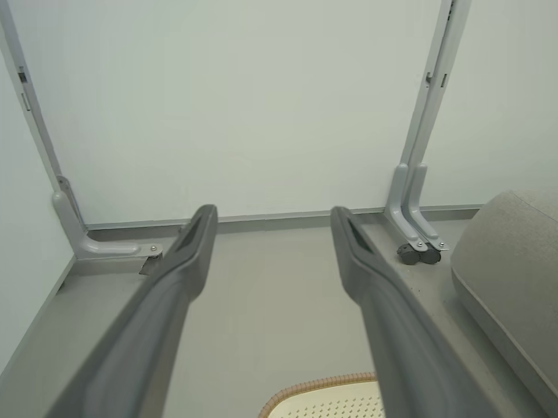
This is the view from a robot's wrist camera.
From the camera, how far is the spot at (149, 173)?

roughly 743 millimetres

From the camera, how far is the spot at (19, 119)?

roughly 494 millimetres

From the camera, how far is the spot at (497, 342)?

roughly 572 millimetres

